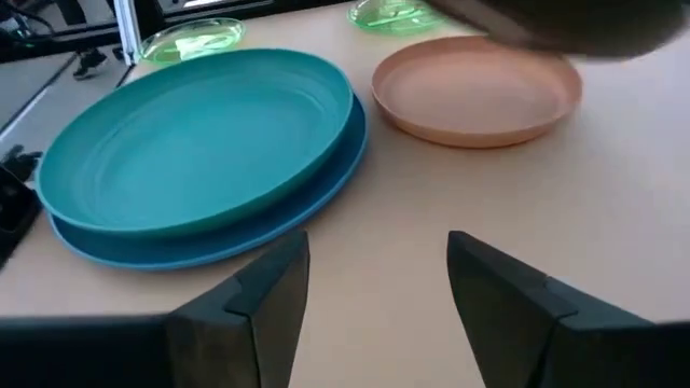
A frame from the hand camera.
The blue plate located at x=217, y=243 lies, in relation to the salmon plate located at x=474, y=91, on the left side of it in the image.
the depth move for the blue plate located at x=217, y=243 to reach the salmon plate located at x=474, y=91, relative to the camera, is farther
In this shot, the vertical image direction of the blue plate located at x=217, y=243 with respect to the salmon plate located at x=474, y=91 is down.
